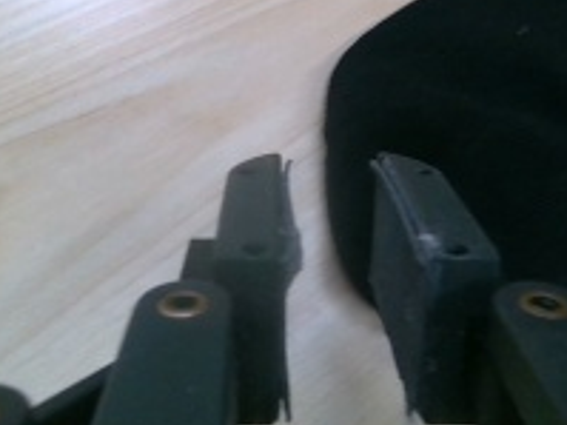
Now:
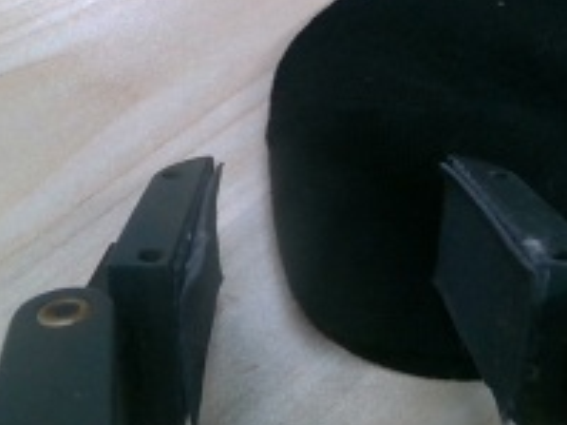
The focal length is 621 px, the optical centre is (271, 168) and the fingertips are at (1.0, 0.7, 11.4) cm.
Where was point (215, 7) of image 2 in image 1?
[290, 50]
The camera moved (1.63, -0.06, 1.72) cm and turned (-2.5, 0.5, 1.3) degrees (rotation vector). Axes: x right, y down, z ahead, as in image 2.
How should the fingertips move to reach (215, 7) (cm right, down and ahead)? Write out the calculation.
Match in image 1: (290, 50)
Lens distortion: small
Corrected for the turn = (290, 50) rotated by (2.5, -0.5, -1.3) degrees = (282, 21)
Disparity in x = 282 − 215 = 67 px
Pixels from centre = 282 − 271 = 11 px
Depth = (focal length × move right − pixels from centre × move ahead) ÷ disparity = (621 × 1.63 − 11 × 1.72) ÷ 67 = (1012.23 − 18.92) ÷ 67 = 993.31 ÷ 67 = 14.8 cm
Right of the camera = (x − centre x) × depth ÷ focal length = (215 − 271) × 14.8 ÷ 621 = -1.3 cm
Down from the camera = (y − centre y) × depth ÷ focal length = (7 − 168) × 14.8 ÷ 621 = -3.8 cm
From the fingertips = (right, down, depth) − fingertips = (-1.3, -3.8, 14.8) − (1.0, 0.7, 11.4) = (-2.3, -4.5, 3.4) cm
Would closing now pinch that exact spot? no
